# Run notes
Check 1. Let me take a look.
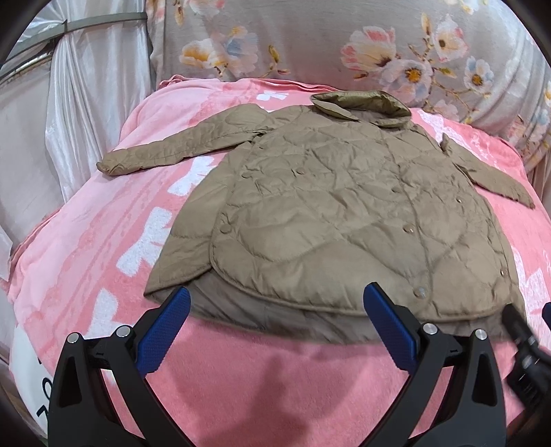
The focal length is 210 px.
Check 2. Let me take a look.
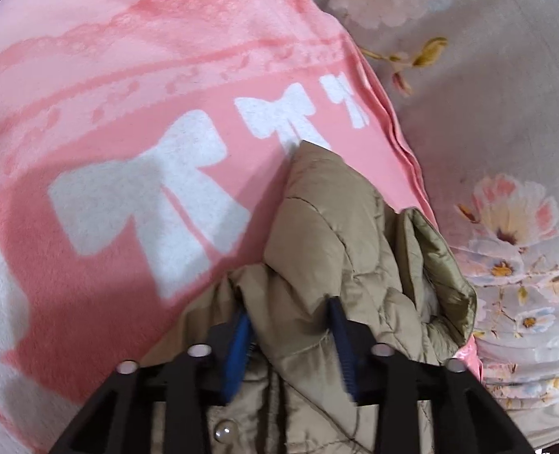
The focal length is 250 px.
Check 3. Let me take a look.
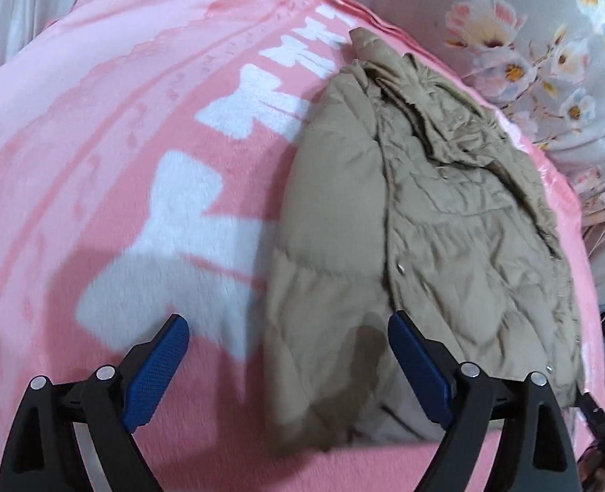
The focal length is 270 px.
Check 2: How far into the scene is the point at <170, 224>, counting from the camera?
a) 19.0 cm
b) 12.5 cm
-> b) 12.5 cm
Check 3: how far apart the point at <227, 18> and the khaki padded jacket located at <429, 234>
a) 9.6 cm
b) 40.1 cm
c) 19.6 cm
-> b) 40.1 cm
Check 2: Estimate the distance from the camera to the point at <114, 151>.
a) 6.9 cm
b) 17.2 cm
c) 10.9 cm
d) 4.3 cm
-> c) 10.9 cm
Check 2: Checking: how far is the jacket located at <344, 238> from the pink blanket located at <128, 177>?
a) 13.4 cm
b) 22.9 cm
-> a) 13.4 cm
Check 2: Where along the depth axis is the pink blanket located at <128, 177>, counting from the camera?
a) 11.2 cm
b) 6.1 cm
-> a) 11.2 cm
